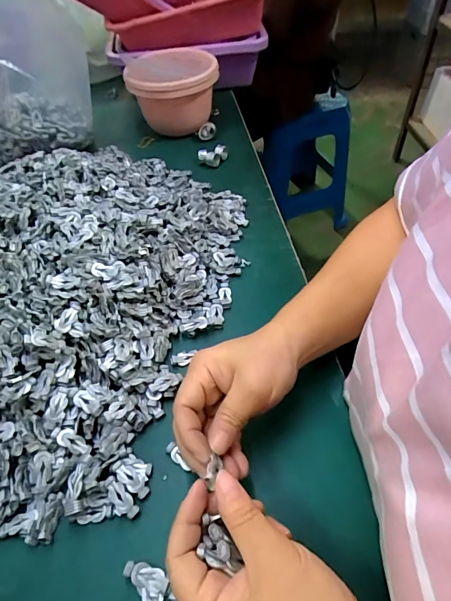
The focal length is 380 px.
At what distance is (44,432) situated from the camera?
322 mm

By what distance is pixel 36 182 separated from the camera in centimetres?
45.9

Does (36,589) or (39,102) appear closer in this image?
(36,589)

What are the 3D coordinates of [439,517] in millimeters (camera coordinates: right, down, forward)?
(100, 101, 179)

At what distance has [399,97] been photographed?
6.689ft

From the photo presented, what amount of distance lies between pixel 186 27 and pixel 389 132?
4.994 feet

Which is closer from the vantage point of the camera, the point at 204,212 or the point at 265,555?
the point at 265,555

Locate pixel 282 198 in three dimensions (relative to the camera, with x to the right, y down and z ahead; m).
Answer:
(0.222, -0.400, 1.511)

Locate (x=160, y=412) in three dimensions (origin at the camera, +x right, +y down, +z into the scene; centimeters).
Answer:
(-5.8, 10.1, 34.4)

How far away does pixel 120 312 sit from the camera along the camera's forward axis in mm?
373

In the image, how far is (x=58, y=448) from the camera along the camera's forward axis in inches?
12.50

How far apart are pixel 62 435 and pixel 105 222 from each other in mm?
219

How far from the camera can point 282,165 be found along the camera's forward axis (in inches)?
54.06

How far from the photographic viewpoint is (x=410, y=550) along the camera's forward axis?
189 millimetres

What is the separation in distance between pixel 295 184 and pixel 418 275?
1.42m

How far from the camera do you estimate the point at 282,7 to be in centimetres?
76.3

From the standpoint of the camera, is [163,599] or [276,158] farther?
[276,158]

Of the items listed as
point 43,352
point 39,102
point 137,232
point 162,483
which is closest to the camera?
point 162,483

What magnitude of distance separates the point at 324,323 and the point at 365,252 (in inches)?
3.17

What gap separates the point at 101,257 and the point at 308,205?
117.6 centimetres

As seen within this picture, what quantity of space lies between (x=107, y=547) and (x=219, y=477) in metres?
0.12

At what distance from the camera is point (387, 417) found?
0.23 meters

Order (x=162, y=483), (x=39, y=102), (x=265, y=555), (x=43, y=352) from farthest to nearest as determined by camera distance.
(x=39, y=102)
(x=43, y=352)
(x=162, y=483)
(x=265, y=555)
